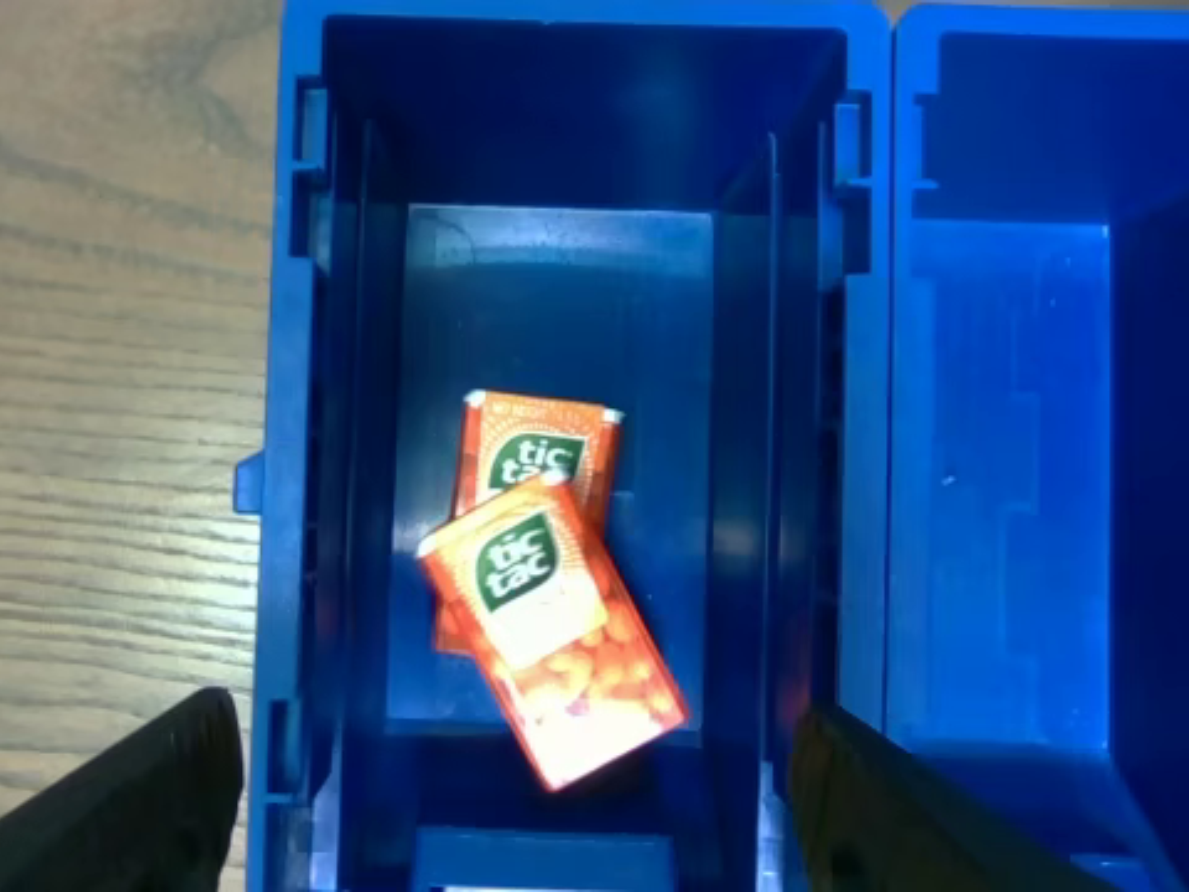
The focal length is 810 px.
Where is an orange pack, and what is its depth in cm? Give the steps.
Position in the image: (528, 585)
Opposite edges: (485, 504), (617, 756)
Size in the image = √((617 - 485)² + (756 - 504)²) = 284 px
True size ≈ 5.7 cm
Depth = focal length · true size / size in the image = 810 · 5.7 / 284 = 16.3 cm
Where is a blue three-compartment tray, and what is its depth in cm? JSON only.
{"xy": [907, 251], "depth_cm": 12.6}
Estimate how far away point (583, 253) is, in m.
0.210
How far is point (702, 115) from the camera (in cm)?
15.9
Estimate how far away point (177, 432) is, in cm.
21.2
